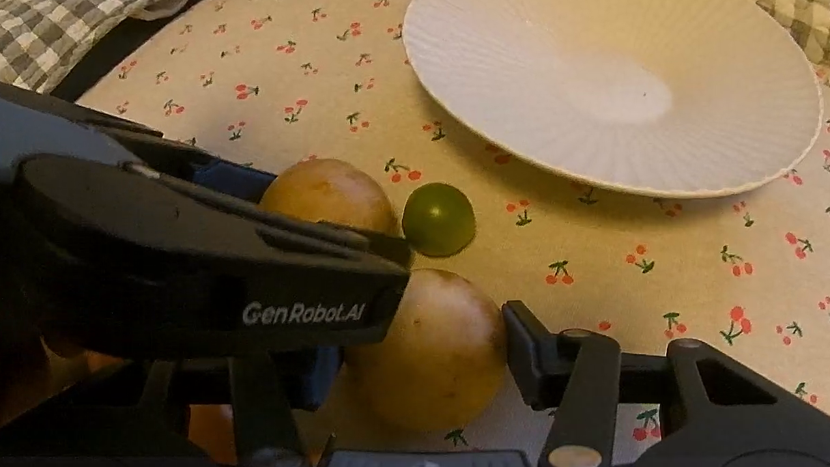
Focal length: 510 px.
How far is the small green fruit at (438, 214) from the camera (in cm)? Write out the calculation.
True span: about 2.8 cm
Edge pixels: (438, 183), (438, 257)
Span in pixels = 257 - 183 = 74 px
Depth = focal length * true span / span in pixels = 510 * 2.8 / 74 = 19.3 cm
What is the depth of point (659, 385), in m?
0.09
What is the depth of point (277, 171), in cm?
23.6
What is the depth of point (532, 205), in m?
0.21
